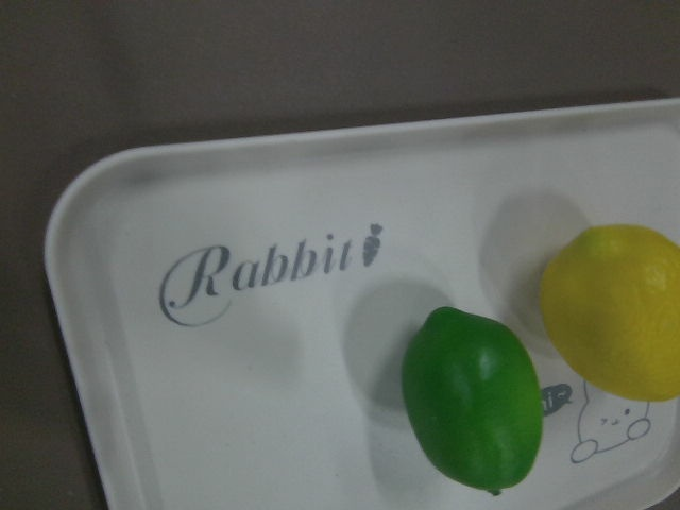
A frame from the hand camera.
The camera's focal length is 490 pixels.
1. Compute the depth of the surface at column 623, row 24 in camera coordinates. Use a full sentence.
The surface at column 623, row 24 appears at a camera distance of 22.8 cm.
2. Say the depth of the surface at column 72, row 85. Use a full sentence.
The camera sees the surface at column 72, row 85 at a depth of 15.4 cm.
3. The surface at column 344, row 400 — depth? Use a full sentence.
The camera sees the surface at column 344, row 400 at a depth of 20.8 cm.
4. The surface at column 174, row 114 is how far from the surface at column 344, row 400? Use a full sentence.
From the surface at column 344, row 400 to the surface at column 174, row 114 it is 12.9 cm.
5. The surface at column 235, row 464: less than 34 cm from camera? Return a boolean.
true
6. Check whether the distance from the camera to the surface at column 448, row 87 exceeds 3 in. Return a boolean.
true
